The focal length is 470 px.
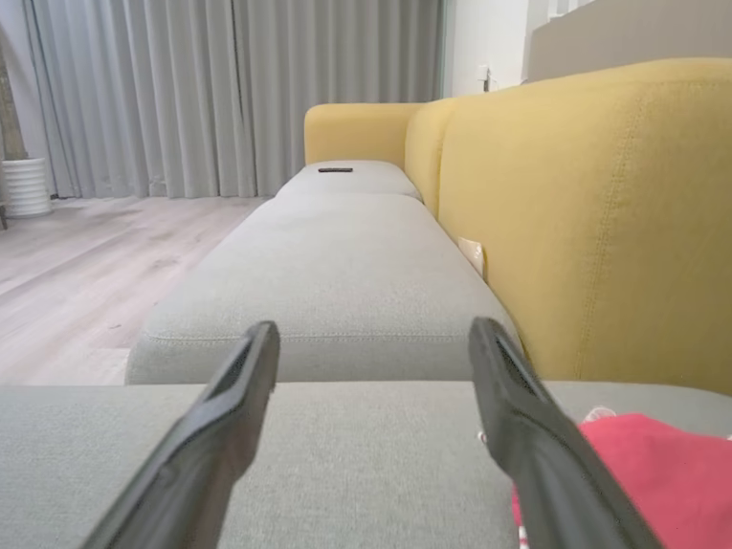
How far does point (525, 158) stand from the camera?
74.5 cm

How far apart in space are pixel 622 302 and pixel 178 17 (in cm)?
376.6

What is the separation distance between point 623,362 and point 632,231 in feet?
0.529

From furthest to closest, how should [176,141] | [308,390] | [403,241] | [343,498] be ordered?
[176,141]
[403,241]
[308,390]
[343,498]

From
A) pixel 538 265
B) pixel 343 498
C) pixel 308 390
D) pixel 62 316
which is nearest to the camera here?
pixel 343 498

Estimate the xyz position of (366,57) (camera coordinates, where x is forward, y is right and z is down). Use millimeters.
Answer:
(3494, 1, -1573)

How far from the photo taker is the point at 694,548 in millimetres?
189

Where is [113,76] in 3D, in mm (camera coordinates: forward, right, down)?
(3516, -1862, -1464)

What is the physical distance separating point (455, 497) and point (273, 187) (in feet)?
11.979

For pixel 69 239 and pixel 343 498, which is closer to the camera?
pixel 343 498

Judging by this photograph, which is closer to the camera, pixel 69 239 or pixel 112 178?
pixel 69 239

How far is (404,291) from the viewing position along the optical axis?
0.711 m

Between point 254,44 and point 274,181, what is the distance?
38.25 inches

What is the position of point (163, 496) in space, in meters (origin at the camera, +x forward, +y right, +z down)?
(0.065, -0.029, 0.031)

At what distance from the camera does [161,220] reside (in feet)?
9.696

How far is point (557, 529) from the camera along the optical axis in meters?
0.062

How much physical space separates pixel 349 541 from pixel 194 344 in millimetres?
429

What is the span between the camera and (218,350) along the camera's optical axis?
615 mm

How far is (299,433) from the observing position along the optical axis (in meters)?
0.354

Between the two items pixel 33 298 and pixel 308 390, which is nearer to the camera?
pixel 308 390

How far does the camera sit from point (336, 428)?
0.363 metres

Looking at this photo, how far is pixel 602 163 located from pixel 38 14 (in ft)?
13.962

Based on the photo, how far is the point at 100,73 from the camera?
350.9 cm
